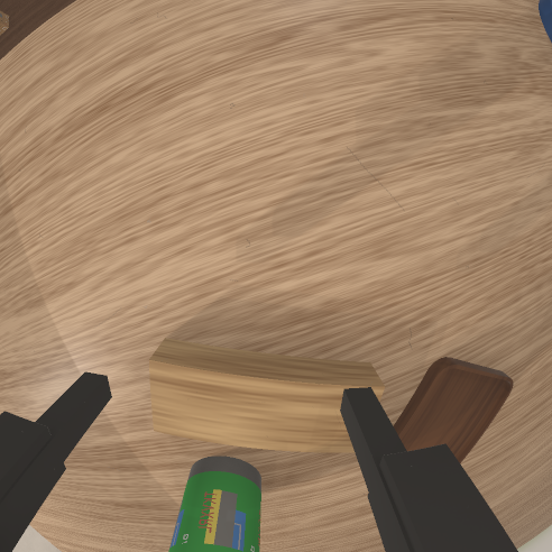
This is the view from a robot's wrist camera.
**Can you tell me which is farther away, the tray at 452,406 or the bottle at 217,526? Reply in plain English.**
Comparing the bottle at 217,526 and the tray at 452,406, the more distant object is the tray.

**How far off is the block at 254,397 from whoever took this picture, in metres? A rough figure will do. Reply in plain English.**
From the lens, the block at 254,397 is about 0.14 metres away.

**Tell me: the point at 388,95 or the point at 499,360, which is nearer the camera? Reply in plain English.**
In this photo, of the point at 388,95 and the point at 499,360, the one closer to the camera is the point at 388,95.

**How far apart are the tray at 452,406 and the point at 499,360 in real space, point to point, in metres? A rough figure will do. Reply in plain English.**
Taking depth into account, the tray at 452,406 and the point at 499,360 are 0.05 metres apart.

**Depth estimate for the point at 483,327, please. Use metres. A rough figure will do. Reply in plain English.**
The point at 483,327 sits 0.16 metres from the camera.

